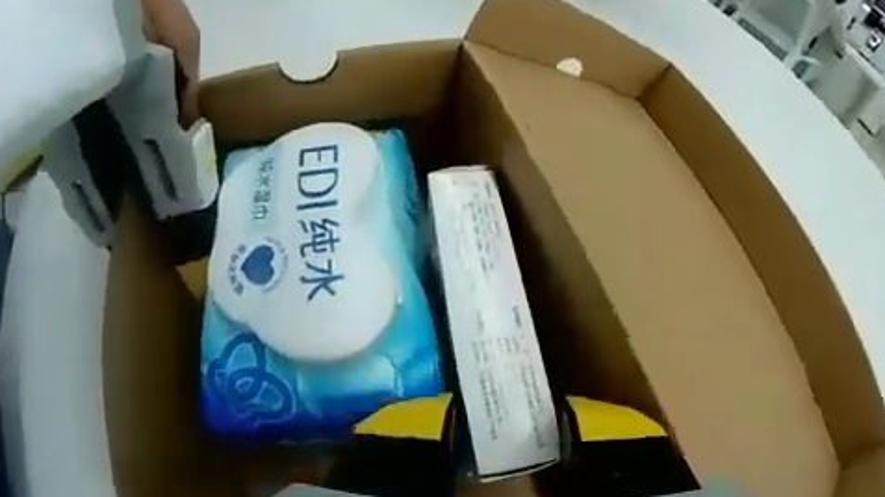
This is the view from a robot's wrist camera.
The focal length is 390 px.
Question: With the gripper opened to 4 cm, will the slim white carton @ [487, 312] fit between the fingers? Return a boolean.
Answer: true

Question: In terms of distance to the camera, which is greater: the slim white carton @ [487, 312] or the open cardboard shoe box @ [691, 256]? Answer in a sentence.
Answer: The open cardboard shoe box sits farther back.

Question: how far apart the slim white carton @ [487, 312] and the open cardboard shoe box @ [691, 256]
Tell me briefly.
Answer: roughly 9.4 cm

